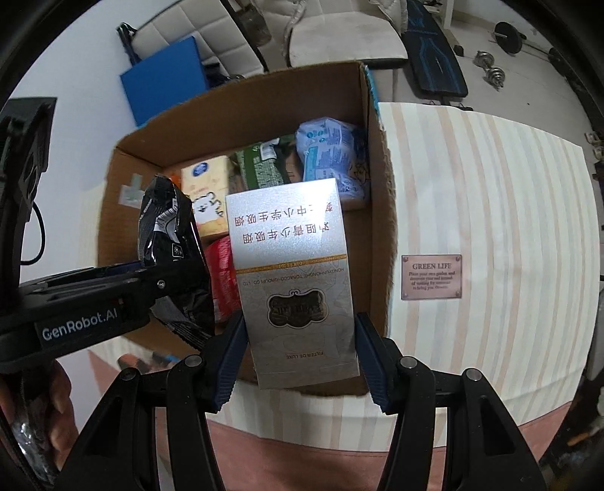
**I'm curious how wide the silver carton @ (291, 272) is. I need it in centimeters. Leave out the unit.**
4.8

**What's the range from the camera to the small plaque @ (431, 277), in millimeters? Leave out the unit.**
212

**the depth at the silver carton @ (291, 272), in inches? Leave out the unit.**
3.8

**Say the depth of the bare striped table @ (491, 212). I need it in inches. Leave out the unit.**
7.5

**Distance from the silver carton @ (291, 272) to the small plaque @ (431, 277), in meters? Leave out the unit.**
0.181

